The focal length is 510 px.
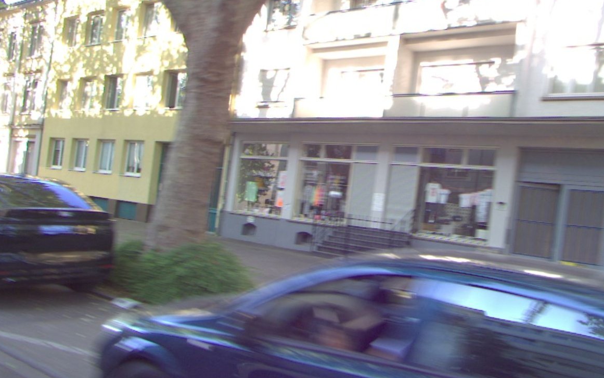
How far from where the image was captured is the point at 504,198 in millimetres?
15030

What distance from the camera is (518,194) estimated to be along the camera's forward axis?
49.5ft

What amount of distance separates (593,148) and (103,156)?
25241mm

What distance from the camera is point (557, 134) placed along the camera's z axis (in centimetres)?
1385

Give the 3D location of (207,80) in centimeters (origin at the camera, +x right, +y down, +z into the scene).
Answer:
(-142, -158, 824)

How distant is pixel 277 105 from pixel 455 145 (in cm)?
853

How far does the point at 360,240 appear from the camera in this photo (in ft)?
56.9

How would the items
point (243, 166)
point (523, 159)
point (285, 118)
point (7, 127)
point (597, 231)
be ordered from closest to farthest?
point (597, 231)
point (523, 159)
point (285, 118)
point (243, 166)
point (7, 127)

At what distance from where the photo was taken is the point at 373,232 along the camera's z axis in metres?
17.6

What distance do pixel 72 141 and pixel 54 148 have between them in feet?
8.29

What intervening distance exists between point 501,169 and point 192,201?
10483 millimetres

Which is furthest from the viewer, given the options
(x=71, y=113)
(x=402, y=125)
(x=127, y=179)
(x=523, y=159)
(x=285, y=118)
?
(x=71, y=113)

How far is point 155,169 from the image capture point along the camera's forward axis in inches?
1051

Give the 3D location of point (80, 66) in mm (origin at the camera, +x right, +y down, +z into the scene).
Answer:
(-12527, -6670, 31891)

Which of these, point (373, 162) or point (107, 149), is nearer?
point (373, 162)

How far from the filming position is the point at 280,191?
21279 millimetres

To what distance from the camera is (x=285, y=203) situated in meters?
20.6

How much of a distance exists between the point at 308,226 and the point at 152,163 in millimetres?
10557

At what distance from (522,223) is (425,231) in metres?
3.27

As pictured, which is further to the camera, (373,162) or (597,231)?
(373,162)

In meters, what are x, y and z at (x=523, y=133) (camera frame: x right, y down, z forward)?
(6.48, -1.58, 14.55)

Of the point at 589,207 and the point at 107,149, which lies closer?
the point at 589,207

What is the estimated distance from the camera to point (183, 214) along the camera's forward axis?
8132mm
